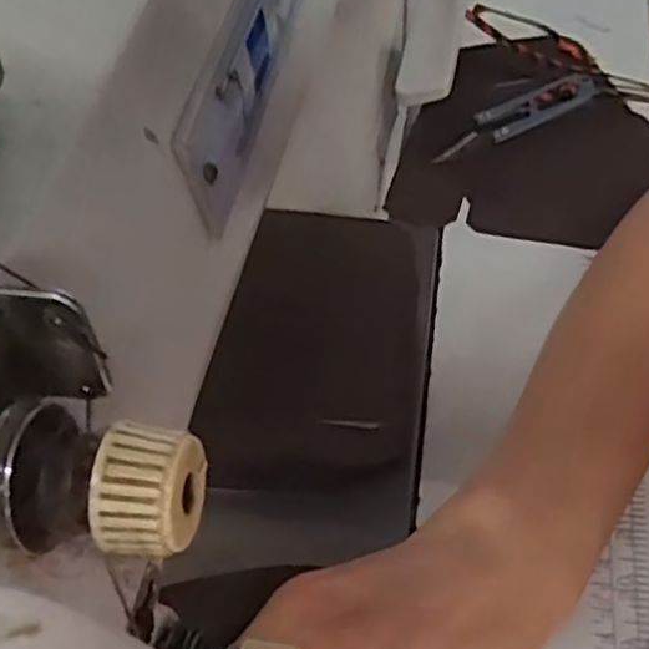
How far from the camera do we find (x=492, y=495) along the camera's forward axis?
0.800 feet

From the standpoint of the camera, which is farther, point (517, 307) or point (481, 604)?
point (517, 307)

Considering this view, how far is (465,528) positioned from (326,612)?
52 mm

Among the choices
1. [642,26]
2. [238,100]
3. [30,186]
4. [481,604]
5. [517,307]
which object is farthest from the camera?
[642,26]

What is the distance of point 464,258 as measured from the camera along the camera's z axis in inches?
16.06

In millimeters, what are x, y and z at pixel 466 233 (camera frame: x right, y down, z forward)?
(71, -43, 405)

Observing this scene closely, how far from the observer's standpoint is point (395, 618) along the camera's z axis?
21.7 cm

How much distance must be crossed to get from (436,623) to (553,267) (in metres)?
0.226

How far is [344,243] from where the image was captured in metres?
0.361

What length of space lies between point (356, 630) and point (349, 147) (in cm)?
22.5

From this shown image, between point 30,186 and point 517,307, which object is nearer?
point 30,186

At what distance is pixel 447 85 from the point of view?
14.16 inches

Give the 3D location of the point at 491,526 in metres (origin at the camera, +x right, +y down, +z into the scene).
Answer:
(0.052, 0.062, 0.239)

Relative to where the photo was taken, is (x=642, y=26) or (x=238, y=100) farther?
(x=642, y=26)

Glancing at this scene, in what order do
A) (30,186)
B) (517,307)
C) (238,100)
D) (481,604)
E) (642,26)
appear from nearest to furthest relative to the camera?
(30,186) < (238,100) < (481,604) < (517,307) < (642,26)

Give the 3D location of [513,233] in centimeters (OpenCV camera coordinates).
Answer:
(9.3, -4.2, 40.0)

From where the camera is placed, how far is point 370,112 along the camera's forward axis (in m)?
0.374

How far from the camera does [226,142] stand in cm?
16.4

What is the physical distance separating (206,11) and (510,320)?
28.2 cm

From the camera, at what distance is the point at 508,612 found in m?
0.229

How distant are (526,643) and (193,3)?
0.609ft

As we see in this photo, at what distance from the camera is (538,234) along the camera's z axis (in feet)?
1.307

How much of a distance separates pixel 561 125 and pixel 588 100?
2.3 cm
